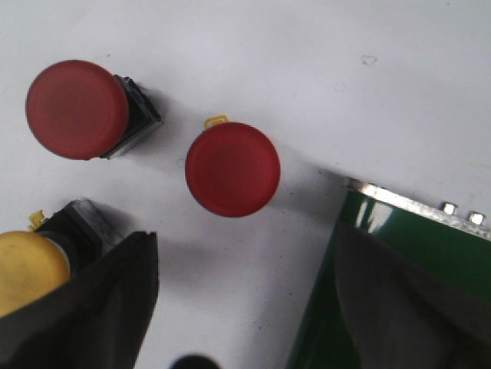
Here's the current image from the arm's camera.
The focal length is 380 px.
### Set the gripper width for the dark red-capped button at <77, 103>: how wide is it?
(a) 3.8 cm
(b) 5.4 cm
(a) 3.8 cm

